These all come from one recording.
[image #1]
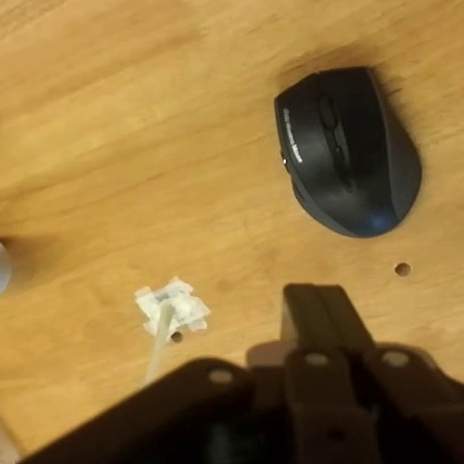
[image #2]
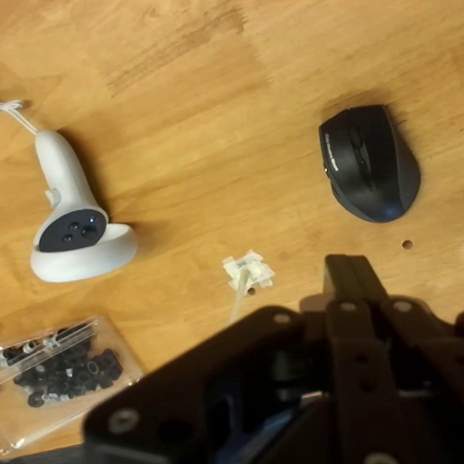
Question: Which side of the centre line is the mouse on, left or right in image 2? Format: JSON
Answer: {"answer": "right"}

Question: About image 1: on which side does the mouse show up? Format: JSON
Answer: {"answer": "right"}

